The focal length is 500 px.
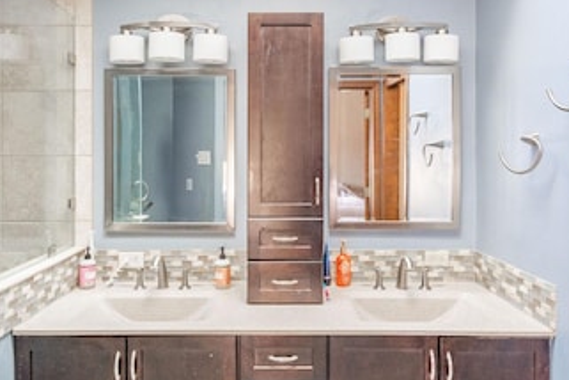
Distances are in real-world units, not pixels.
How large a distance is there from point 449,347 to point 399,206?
0.69 meters

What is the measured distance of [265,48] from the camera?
6.29ft

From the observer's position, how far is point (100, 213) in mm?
2207

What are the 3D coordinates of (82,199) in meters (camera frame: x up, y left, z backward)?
(-0.04, 0.92, -2.19)

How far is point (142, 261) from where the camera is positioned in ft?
7.24

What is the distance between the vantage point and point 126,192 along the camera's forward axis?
220 cm

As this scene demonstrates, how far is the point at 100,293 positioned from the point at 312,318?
92 cm

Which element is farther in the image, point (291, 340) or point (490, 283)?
point (490, 283)

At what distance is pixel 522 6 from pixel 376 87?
0.64m

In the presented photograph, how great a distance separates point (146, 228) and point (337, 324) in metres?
0.96

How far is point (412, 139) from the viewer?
7.36 ft

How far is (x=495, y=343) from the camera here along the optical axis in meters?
1.75

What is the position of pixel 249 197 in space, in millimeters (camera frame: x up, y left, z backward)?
(-27, 148, -1993)

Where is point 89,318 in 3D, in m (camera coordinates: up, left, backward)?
(-0.46, 0.71, -1.79)

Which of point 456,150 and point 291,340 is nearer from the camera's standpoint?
point 291,340

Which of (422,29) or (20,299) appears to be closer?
(20,299)

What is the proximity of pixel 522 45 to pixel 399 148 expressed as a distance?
2.09 ft

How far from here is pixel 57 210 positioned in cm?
205

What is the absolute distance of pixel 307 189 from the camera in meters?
2.00

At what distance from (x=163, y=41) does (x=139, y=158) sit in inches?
20.9

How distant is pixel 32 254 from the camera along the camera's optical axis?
188 cm
